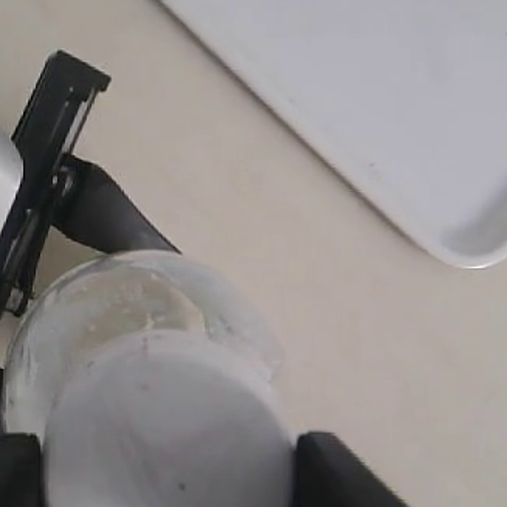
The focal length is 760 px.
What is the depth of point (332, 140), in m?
0.363
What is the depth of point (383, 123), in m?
0.369
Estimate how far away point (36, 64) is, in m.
0.348
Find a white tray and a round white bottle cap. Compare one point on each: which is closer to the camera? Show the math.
White tray: pixel (458, 72), depth ≈ 37.6 cm
Round white bottle cap: pixel (171, 444), depth ≈ 11.9 cm
Comparison: 11.9 < 37.6
Closer to the camera: round white bottle cap
